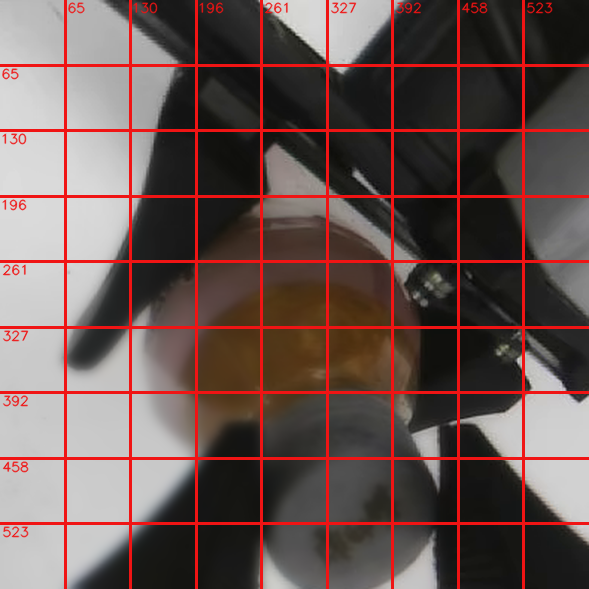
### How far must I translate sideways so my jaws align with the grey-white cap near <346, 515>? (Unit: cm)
Left by 0.1 cm.

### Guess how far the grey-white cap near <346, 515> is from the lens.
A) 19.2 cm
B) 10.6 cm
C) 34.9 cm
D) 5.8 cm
B) 10.6 cm

